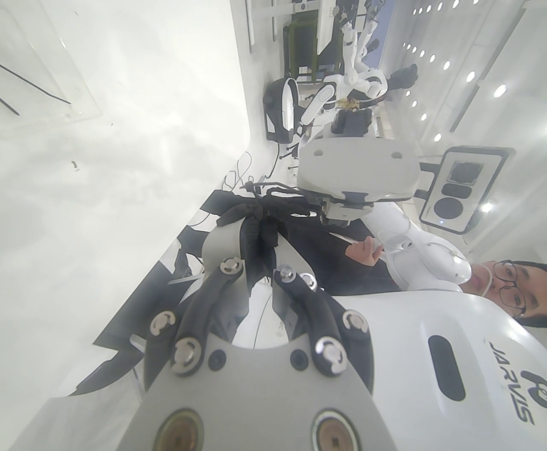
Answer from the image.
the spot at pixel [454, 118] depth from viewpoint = 427.9 centimeters
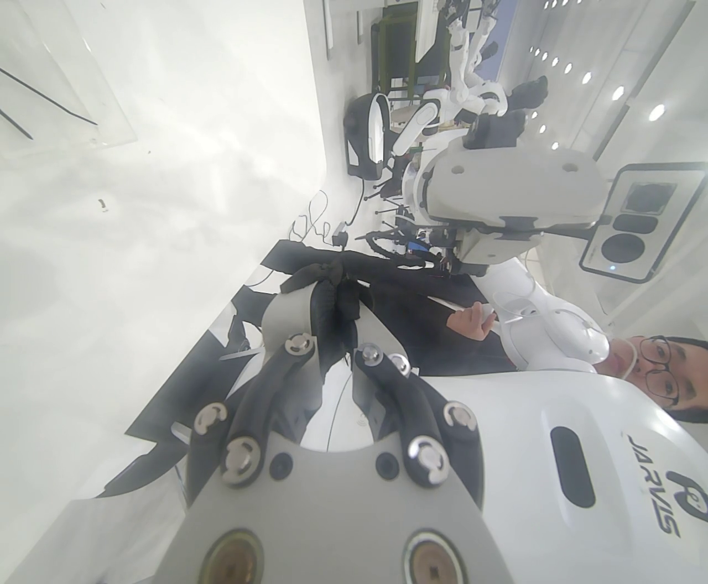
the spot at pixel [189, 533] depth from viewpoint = 5.0 centimeters
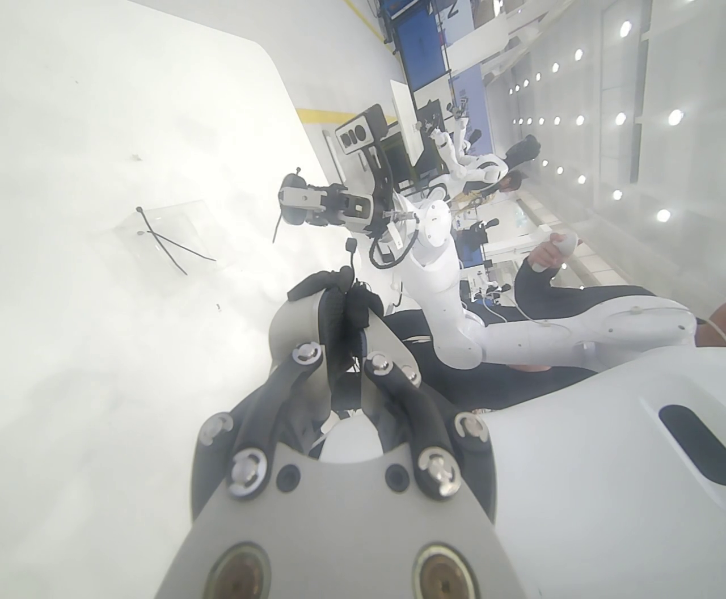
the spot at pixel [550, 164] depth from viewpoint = 554.7 centimeters
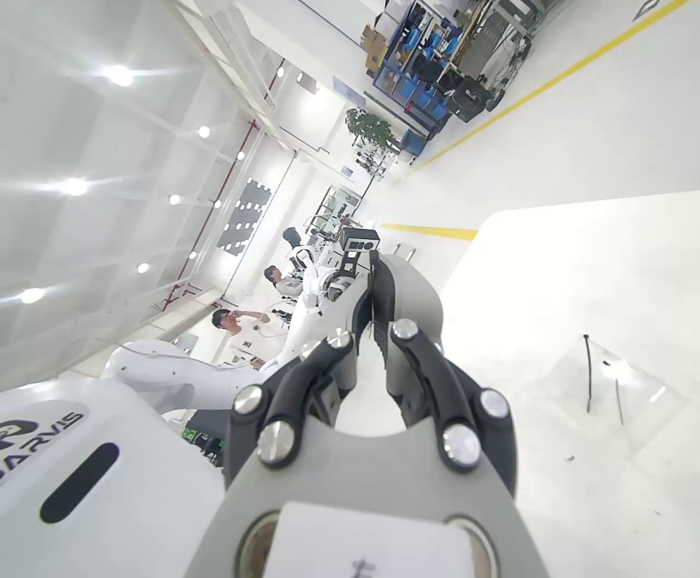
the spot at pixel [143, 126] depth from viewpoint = 421.0 centimeters
